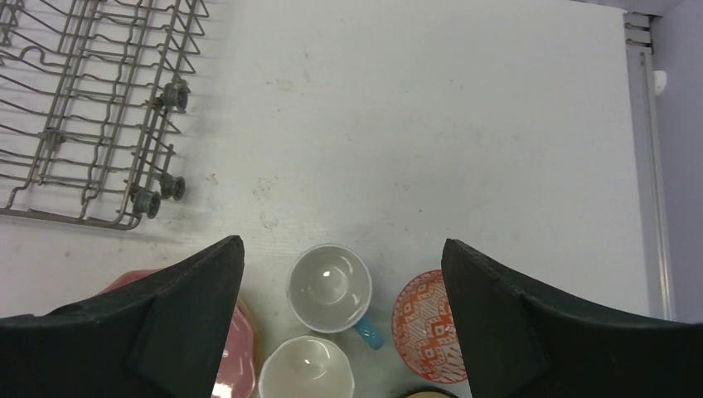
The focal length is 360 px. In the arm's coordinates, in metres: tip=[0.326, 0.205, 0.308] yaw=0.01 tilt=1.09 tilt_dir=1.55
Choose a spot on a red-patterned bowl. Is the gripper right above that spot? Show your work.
Red-patterned bowl: at (425, 340)
Spot straight below the gripper: (330, 263)
Offset right in the picture ≈ 0.114 m
Offset up in the picture ≈ -0.087 m
Picture right, in the arm's axes = (cos(yaw), sin(yaw)) = (cos(0.01), sin(0.01)) = (1.000, 0.010)
Picture up, in the arm's axes = (-sin(yaw), cos(yaw)) = (-0.010, 1.000)
Move = offset right · picture right + offset up · picture up = 0.114 · (1.000, 0.010) + (-0.087) · (-0.010, 1.000) = (0.115, -0.086) m
Target = tip + move = (0.326, 0.205) + (0.115, -0.086) = (0.441, 0.119) m
Distance to move = √(0.115² + (-0.086)²) = 0.144 m
Lined up (within 0.02 m)? 0.144 ≥ 0.02, so no
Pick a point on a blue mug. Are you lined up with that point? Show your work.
Blue mug: at (330, 289)
Spot straight below the gripper: (330, 263)
Offset right in the picture ≈ 0.000 m
Offset up in the picture ≈ -0.027 m
Picture right, in the arm's axes = (cos(yaw), sin(yaw)) = (cos(0.01), sin(0.01)) = (1.000, 0.010)
Picture up, in the arm's axes = (-sin(yaw), cos(yaw)) = (-0.010, 1.000)
Move = offset right · picture right + offset up · picture up = 0.000 · (1.000, 0.010) + (-0.027) · (-0.010, 1.000) = (0.000, -0.027) m
Target = tip + move = (0.326, 0.205) + (0.000, -0.027) = (0.326, 0.178) m
Distance to move = √(0.000² + (-0.027)²) = 0.027 m
Lined up (within 0.02 m)? 0.027 ≥ 0.02, so no
